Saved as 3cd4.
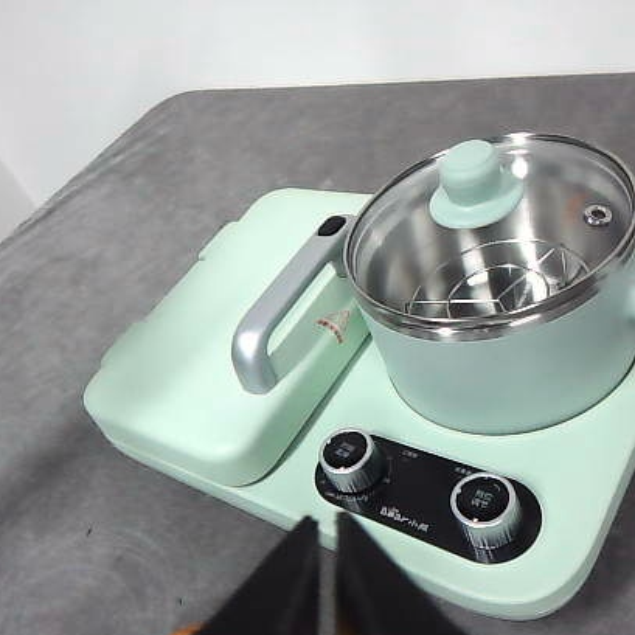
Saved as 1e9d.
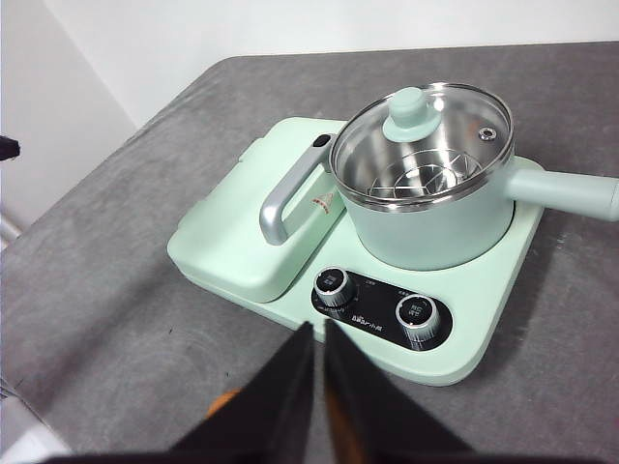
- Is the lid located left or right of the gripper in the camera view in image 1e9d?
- Right
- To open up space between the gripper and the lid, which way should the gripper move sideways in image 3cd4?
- Left
